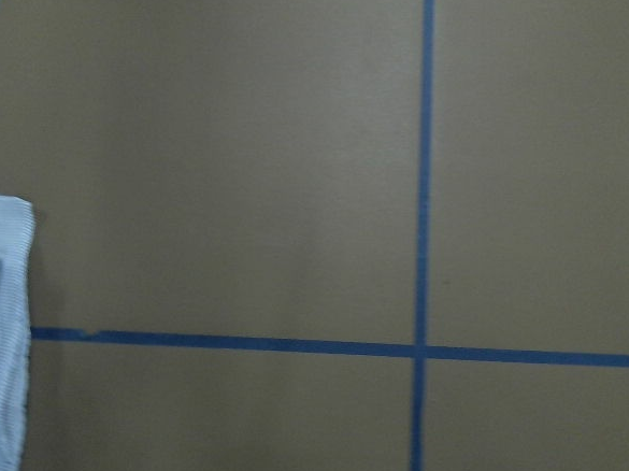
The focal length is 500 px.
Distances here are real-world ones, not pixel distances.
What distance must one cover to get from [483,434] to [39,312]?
0.362 m

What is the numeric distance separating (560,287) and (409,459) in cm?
18.8

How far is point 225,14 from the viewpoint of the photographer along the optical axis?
454mm

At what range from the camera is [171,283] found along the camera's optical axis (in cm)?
39.7

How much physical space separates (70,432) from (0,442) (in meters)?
0.047

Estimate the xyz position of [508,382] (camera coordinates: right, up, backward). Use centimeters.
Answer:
(15.4, -11.7, -39.7)

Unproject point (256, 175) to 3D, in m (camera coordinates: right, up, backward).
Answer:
(-0.049, 0.051, -0.422)

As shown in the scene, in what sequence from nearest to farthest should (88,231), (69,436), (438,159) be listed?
(69,436)
(88,231)
(438,159)

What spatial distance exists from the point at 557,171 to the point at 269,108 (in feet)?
0.846

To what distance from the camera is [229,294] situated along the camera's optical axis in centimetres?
39.9

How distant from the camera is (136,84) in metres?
0.434

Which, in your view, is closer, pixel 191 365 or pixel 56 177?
pixel 191 365

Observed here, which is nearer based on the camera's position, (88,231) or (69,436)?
(69,436)

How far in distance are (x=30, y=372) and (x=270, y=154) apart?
0.256m

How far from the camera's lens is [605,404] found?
397mm

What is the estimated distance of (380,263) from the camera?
412mm

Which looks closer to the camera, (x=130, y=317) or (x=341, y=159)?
(x=130, y=317)

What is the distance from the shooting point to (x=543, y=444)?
1.275 feet

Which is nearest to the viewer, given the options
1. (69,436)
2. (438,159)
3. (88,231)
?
(69,436)

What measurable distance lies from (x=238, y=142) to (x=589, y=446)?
376 mm

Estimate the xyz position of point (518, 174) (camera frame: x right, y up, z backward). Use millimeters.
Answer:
(177, 53, -435)

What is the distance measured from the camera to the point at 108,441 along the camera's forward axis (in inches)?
14.58

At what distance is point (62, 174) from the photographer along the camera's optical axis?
0.413 metres
